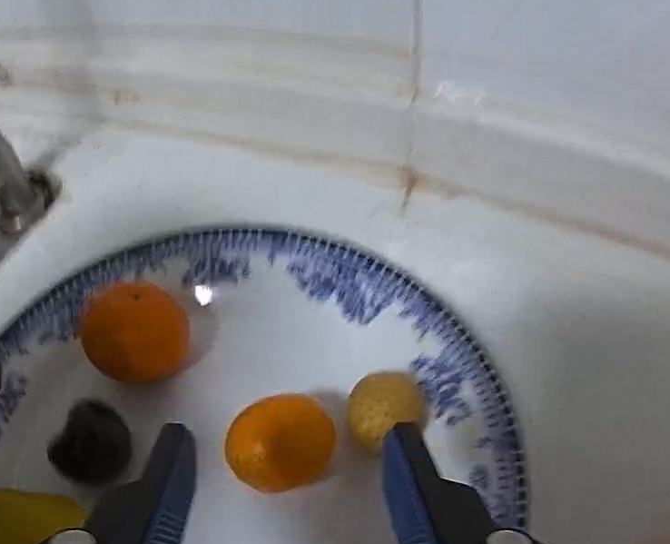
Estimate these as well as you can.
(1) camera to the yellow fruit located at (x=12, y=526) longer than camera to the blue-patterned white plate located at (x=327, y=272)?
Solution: no
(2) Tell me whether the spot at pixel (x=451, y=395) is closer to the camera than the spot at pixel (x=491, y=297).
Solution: yes
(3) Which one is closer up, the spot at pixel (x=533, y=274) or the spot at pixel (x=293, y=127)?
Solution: spot at pixel (x=533, y=274)
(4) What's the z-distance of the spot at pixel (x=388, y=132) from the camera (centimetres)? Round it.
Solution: 26
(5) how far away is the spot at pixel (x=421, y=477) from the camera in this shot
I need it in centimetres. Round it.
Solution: 10
